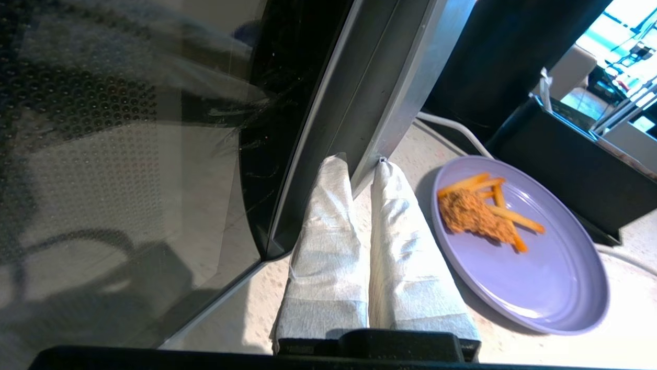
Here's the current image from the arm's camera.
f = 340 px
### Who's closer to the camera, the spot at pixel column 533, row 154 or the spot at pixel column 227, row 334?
the spot at pixel column 227, row 334

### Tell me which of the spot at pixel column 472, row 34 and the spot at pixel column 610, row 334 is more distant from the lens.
the spot at pixel column 472, row 34

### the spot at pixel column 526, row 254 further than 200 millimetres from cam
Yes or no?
yes

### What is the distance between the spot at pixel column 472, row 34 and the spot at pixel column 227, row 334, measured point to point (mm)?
about 402 millimetres

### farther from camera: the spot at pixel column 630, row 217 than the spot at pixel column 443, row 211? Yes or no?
yes

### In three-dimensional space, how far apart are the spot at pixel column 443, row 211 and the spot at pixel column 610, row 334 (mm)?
about 201 millimetres

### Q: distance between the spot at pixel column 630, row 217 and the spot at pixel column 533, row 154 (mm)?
about 124 millimetres

